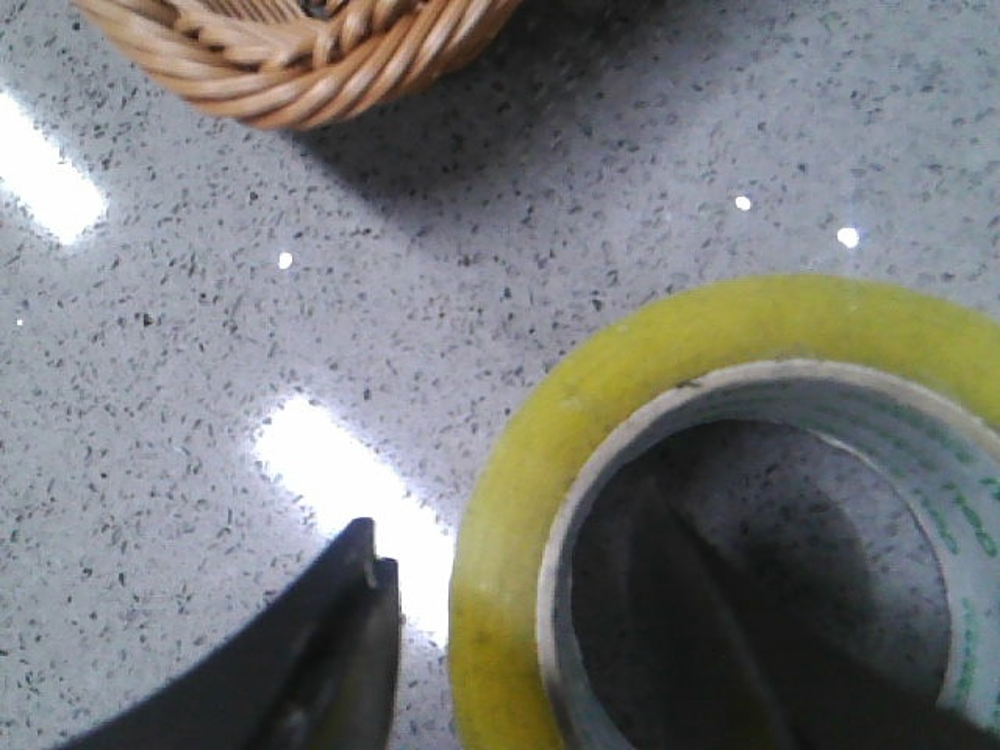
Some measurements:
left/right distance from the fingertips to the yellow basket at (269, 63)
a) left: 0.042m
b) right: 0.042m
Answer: a)
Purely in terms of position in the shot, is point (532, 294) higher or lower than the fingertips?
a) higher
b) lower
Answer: a)
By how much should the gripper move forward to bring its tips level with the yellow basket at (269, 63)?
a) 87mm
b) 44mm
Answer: b)
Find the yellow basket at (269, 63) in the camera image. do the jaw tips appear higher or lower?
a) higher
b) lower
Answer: b)
